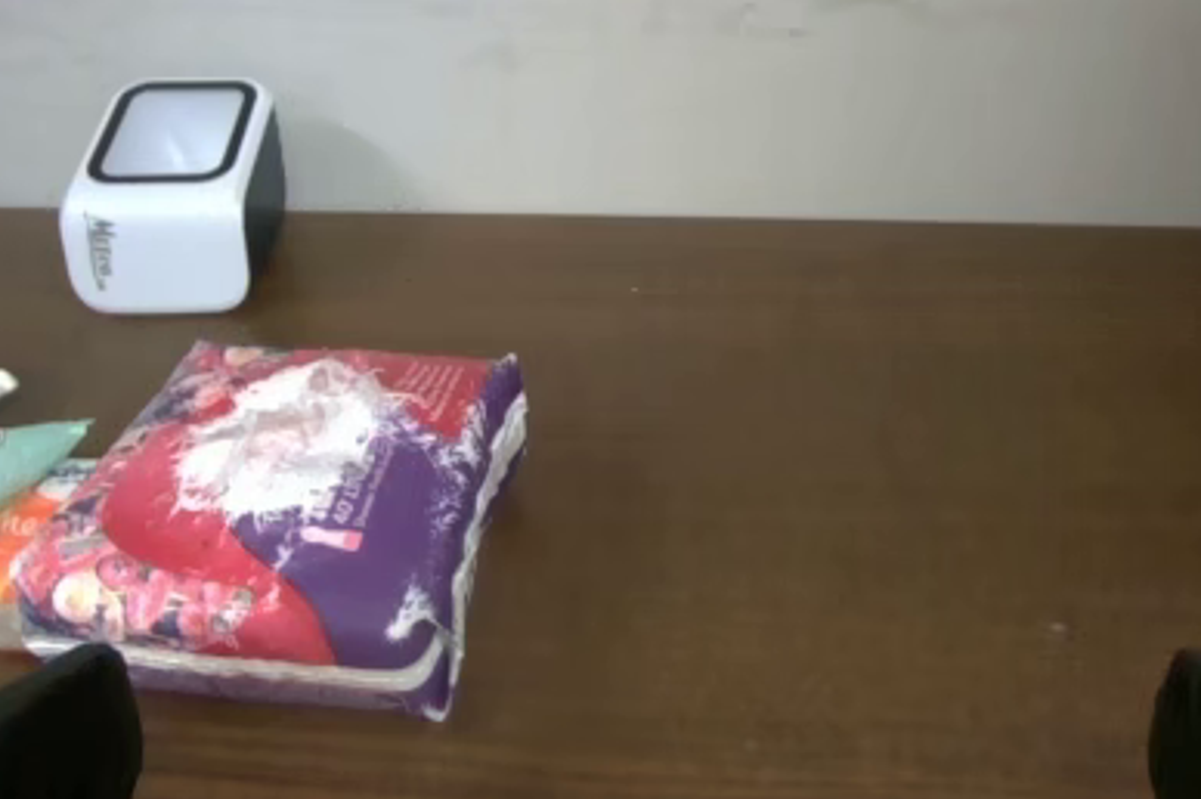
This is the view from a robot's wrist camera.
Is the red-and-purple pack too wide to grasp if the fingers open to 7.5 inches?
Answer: No.
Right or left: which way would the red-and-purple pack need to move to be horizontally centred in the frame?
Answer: Right.
